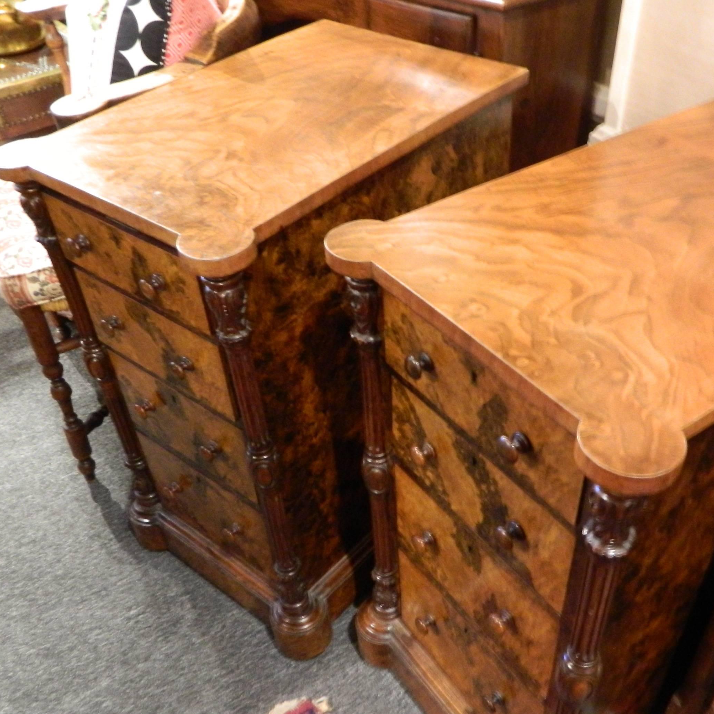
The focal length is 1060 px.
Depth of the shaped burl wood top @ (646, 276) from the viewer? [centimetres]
roughly 133 centimeters
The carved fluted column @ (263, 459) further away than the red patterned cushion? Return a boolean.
false
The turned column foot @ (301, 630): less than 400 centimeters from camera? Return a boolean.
true
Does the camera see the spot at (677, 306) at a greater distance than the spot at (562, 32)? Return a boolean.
false
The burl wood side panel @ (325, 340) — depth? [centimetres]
roughly 166 centimeters
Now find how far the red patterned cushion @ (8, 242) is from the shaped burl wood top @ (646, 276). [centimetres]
roughly 131 centimeters
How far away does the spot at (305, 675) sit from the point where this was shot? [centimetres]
roughly 193 centimeters
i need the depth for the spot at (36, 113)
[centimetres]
roughly 277 centimeters
